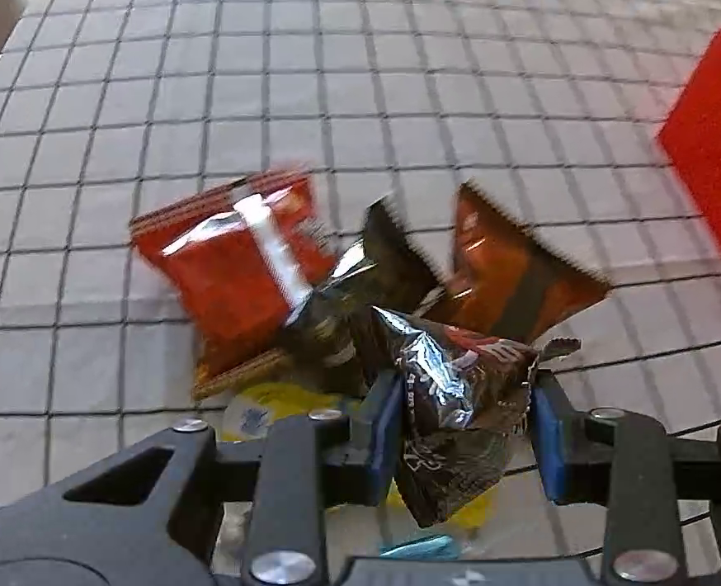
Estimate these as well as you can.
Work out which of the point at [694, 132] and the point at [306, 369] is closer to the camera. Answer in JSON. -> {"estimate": "point at [306, 369]"}
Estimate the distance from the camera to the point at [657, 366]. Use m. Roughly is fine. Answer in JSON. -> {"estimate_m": 0.31}
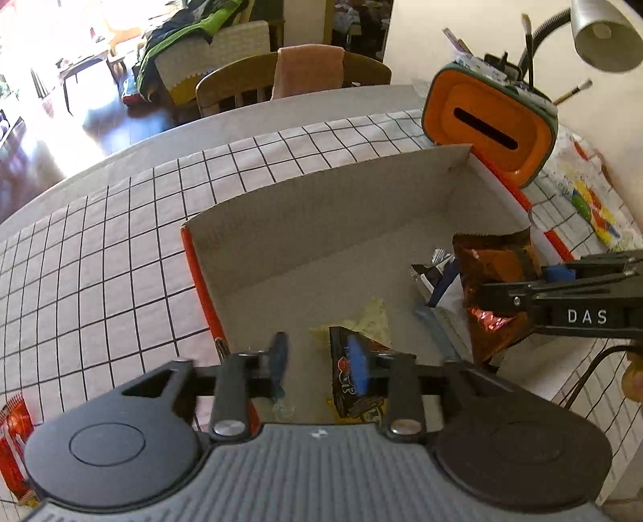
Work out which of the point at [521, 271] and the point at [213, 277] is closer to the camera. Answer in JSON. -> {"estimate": "point at [521, 271]"}
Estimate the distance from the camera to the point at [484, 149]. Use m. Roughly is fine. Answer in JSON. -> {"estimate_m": 0.34}
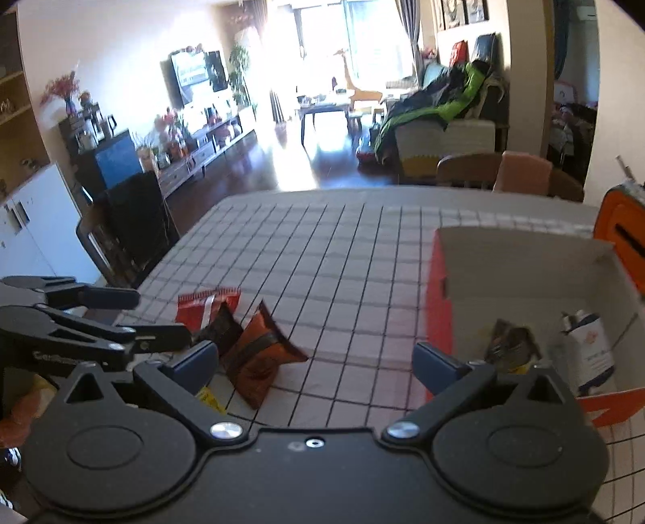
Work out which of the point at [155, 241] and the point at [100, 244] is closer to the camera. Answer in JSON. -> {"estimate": "point at [100, 244]"}
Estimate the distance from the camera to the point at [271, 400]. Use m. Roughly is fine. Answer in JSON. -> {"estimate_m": 0.30}
